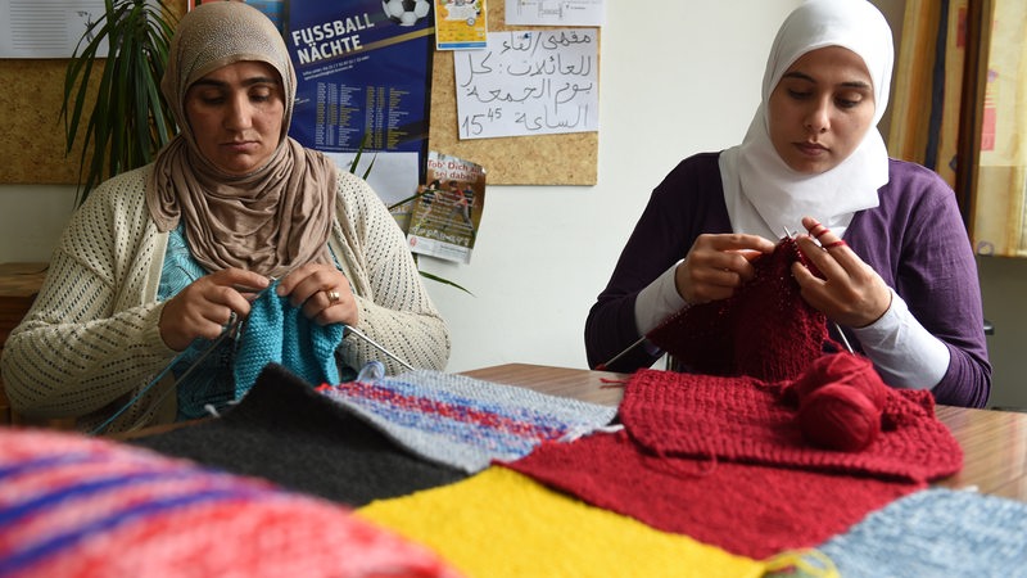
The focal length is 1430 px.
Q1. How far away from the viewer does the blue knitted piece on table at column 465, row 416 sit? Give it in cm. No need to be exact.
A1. About 149 centimeters.

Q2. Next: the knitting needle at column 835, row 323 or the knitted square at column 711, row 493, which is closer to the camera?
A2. The knitted square.

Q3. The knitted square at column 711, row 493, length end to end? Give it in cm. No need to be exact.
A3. About 37 centimeters.

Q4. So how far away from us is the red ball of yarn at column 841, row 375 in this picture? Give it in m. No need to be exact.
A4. About 1.47 meters.

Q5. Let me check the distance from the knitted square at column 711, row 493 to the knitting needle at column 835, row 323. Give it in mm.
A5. About 604 millimeters.

